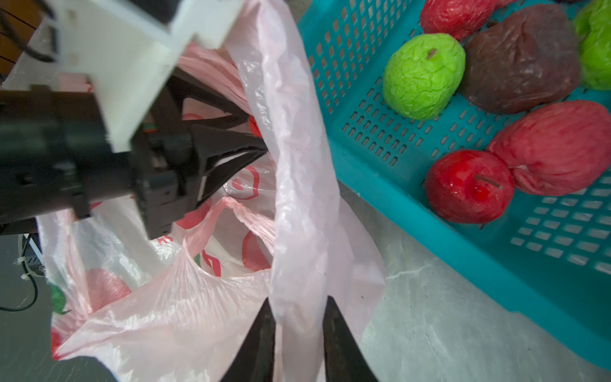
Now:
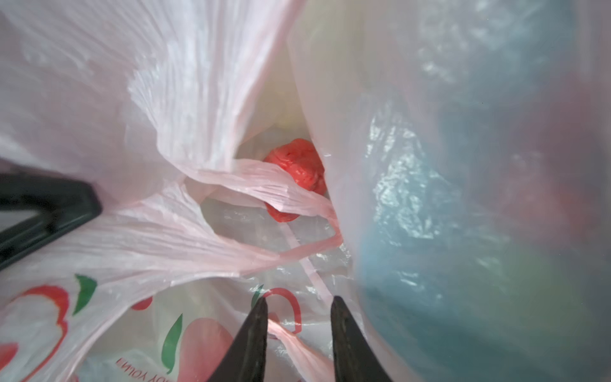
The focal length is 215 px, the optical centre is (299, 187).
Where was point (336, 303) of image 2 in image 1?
on the gripper
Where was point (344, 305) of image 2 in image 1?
on the gripper
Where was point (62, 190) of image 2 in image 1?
moved
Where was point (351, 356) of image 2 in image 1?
on the gripper
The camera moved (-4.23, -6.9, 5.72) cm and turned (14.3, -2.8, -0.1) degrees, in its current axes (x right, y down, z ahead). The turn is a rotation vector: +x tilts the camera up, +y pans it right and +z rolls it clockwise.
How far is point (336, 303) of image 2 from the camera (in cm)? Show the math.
Match in image 1: it moves with the camera, so can't triangulate
Depth by eye ≈ 8.7 cm
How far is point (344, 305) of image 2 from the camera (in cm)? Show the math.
Match in image 1: it moves with the camera, so can't triangulate
Depth by eye ≈ 8.5 cm
